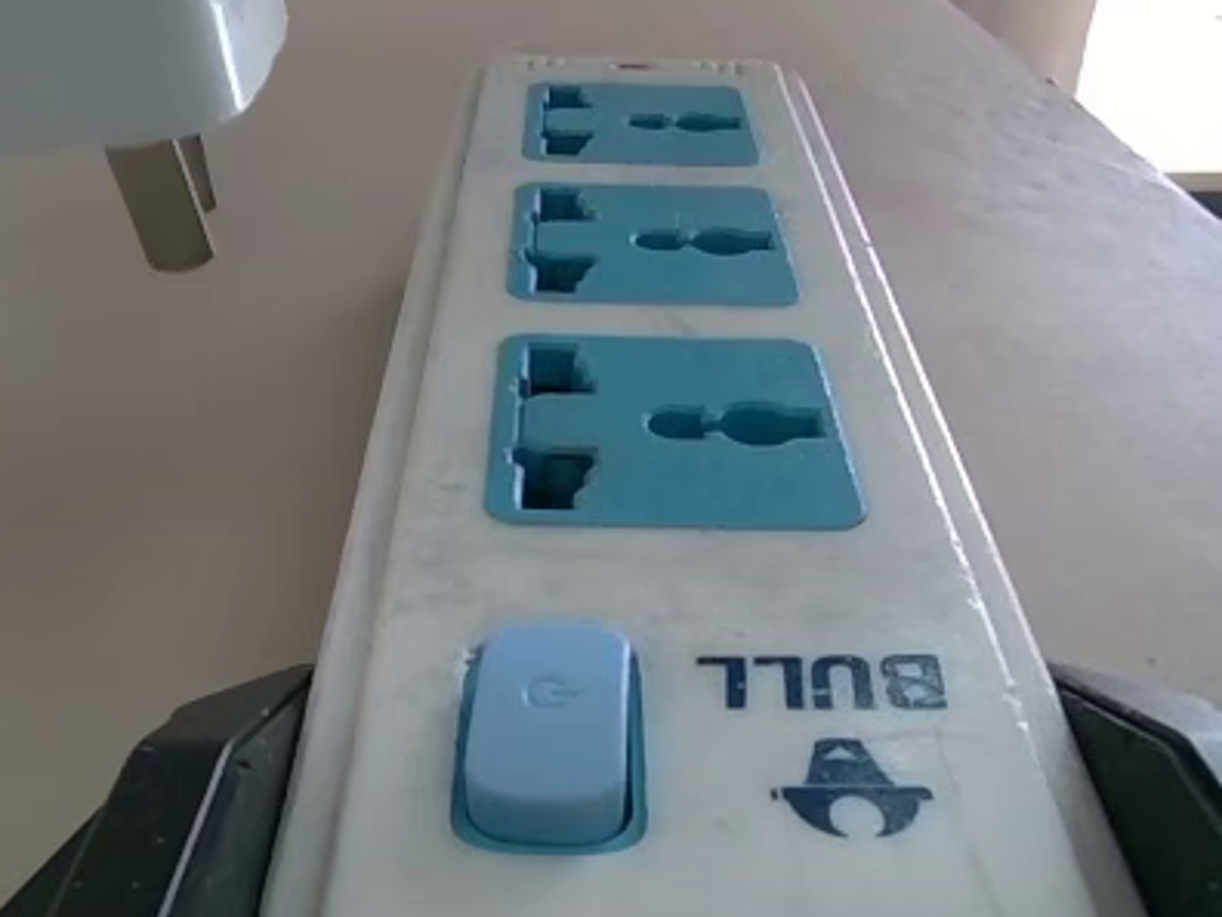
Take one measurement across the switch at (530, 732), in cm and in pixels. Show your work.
Physical span ≈ 1.1 cm
Endpoints: (468, 730), (631, 737)
Span in the image = sqrt((631 - 468)^2 + (737 - 730)^2) = 163 px
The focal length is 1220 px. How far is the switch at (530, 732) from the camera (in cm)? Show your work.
Depth = focal length * physical span / span in the image = 1220 * 1.1 / 163 = 8.2 cm
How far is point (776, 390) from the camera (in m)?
0.120
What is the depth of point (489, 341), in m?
0.128
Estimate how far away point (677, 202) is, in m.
0.155
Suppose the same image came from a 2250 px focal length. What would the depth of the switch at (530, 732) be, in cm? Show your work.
Depth = focal length * physical span / span in the image = 2250 * 1.1 / 163 = 15.2 cm
